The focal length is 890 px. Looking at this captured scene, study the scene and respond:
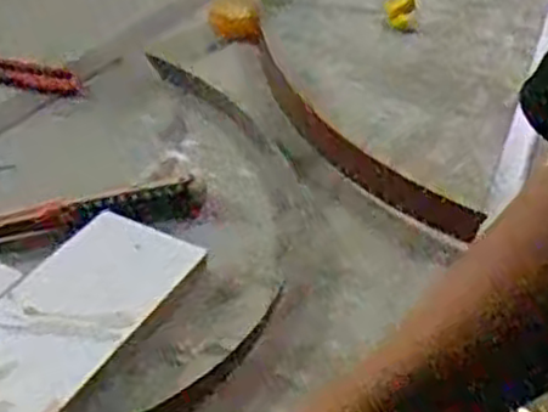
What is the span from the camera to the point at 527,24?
3.900ft

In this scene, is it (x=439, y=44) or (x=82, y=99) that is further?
(x=439, y=44)

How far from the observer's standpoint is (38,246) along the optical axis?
0.65 metres

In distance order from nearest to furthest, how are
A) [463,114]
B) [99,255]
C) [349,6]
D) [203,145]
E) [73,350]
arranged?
1. [73,350]
2. [99,255]
3. [203,145]
4. [463,114]
5. [349,6]

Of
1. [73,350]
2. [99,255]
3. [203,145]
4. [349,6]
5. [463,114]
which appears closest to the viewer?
[73,350]

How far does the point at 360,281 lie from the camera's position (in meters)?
0.68

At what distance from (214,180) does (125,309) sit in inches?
7.56

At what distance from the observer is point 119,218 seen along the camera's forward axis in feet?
2.23

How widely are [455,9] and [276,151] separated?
1.579 ft

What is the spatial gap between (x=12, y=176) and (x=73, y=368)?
27.3cm

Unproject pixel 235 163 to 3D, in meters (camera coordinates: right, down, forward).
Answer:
(-0.035, -0.038, 0.790)

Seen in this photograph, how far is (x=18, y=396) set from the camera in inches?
20.48

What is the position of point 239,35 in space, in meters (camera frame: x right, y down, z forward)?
(-0.039, -0.193, 1.008)

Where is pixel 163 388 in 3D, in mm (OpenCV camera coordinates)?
(-69, 114, 556)

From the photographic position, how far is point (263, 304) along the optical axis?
2.101ft

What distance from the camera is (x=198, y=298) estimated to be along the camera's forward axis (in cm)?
62.7

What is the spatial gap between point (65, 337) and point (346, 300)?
212 mm

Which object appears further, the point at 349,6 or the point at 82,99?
the point at 349,6

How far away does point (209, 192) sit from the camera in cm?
74.1

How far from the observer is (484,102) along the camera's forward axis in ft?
3.23

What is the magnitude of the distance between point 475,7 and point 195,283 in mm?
709

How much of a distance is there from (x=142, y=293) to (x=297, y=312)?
11.3cm

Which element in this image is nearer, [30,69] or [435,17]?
[30,69]
